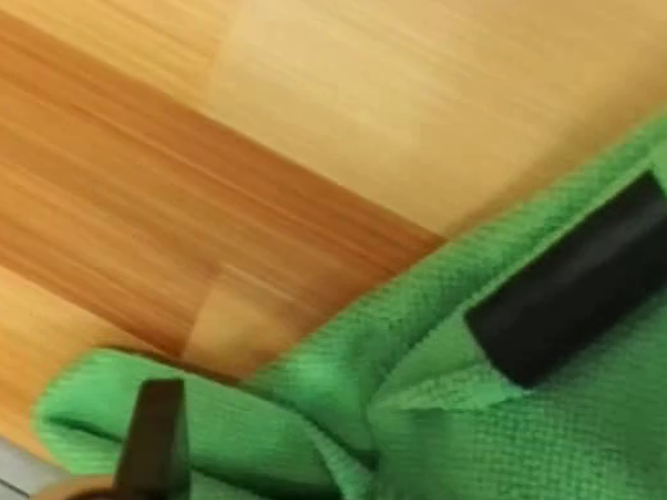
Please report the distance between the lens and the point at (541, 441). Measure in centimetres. 21.0 centimetres
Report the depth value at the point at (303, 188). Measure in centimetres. 22.4 centimetres
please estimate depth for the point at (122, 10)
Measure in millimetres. 220 millimetres
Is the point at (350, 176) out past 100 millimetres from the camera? yes
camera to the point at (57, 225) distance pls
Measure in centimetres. 24.1 centimetres
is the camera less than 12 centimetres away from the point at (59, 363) no
